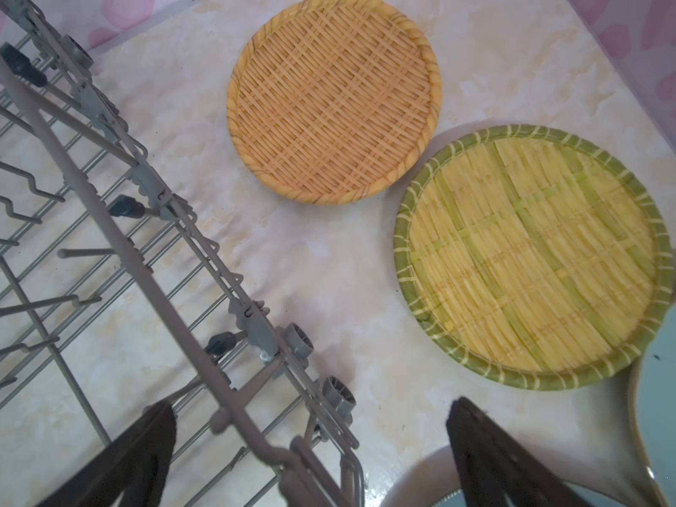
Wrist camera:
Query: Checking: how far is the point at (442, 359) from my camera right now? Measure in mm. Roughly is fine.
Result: Roughly 226 millimetres
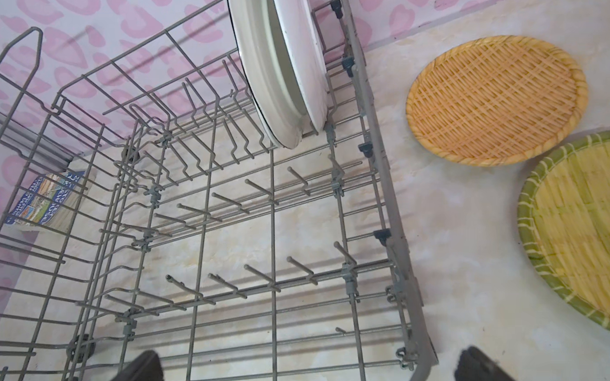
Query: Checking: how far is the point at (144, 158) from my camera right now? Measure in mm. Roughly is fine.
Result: Roughly 576 millimetres
